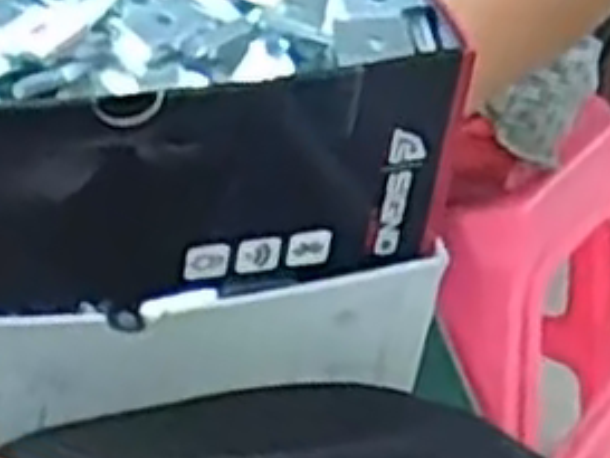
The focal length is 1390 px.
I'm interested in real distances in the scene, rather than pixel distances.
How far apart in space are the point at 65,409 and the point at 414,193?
0.141m

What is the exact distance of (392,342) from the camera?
0.518m

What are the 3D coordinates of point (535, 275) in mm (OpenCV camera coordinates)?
(201, 40, 1292)

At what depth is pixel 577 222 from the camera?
4.343 ft

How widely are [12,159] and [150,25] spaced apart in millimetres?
63

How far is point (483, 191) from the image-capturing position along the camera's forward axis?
1.207 metres

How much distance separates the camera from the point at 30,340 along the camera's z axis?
1.468 feet

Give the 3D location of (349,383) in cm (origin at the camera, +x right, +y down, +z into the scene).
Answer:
(1.5, 5.5, 51.9)

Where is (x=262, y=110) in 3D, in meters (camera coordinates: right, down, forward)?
(-0.013, -0.037, 0.439)

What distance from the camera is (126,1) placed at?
46.0cm

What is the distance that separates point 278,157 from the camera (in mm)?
459

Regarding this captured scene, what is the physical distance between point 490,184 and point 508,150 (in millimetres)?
33

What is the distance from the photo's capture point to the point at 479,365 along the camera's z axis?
1.320m

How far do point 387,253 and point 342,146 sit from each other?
0.055m

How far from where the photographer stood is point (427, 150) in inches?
18.80

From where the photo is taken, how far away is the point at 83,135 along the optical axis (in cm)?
41.8
